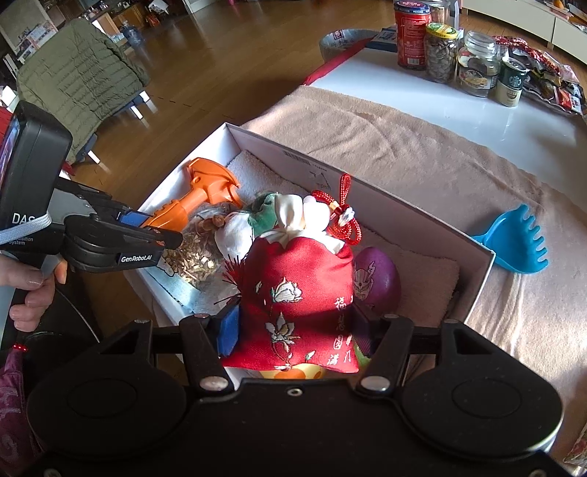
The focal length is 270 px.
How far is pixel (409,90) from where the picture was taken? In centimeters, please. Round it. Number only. 44
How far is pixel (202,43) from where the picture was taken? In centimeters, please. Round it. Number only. 173
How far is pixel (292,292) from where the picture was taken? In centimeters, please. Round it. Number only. 12
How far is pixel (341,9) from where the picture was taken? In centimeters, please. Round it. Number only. 149
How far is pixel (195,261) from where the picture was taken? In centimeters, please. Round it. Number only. 28
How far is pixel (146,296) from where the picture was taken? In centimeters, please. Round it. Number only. 36
